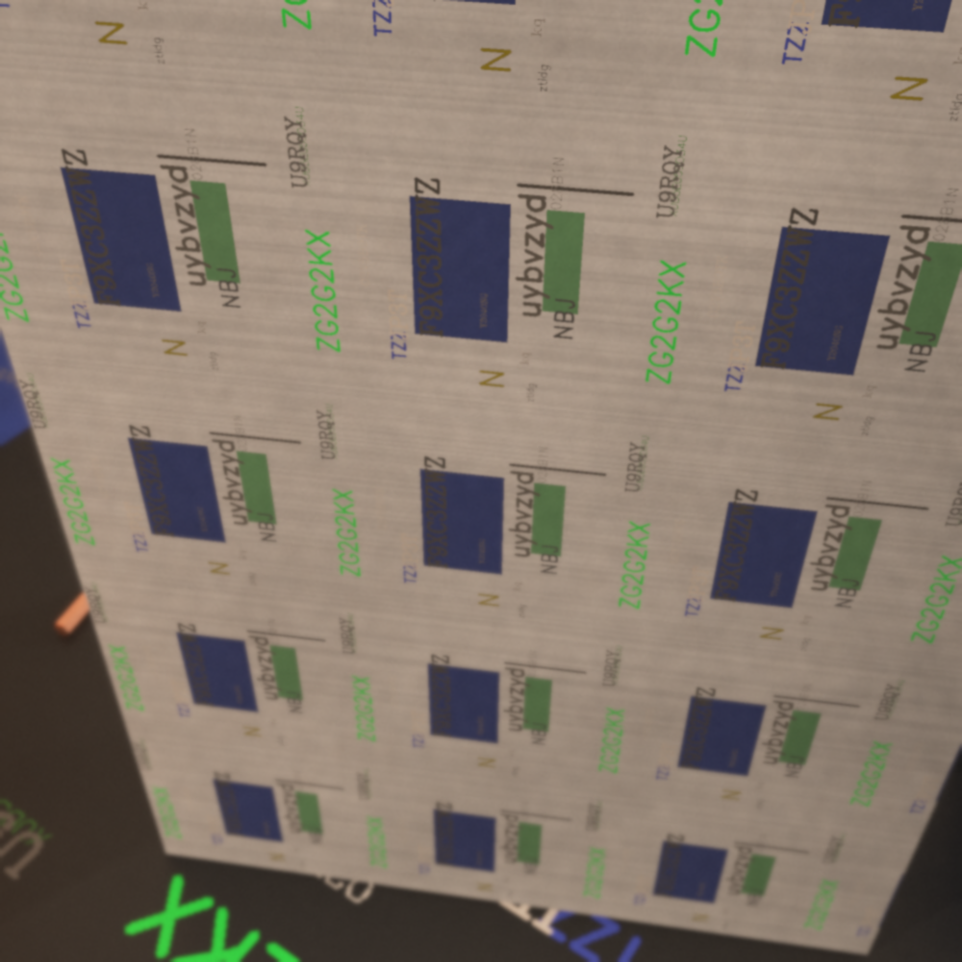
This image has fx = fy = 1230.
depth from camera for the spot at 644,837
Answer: 32.3cm
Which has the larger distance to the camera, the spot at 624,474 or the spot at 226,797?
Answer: the spot at 226,797
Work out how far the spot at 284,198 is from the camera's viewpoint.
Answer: 20.9cm
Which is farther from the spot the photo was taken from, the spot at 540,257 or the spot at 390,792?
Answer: the spot at 390,792
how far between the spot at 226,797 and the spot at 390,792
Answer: 4.9cm
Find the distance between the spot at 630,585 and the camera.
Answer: 26.0cm
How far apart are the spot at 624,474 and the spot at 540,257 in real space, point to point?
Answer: 5.1cm
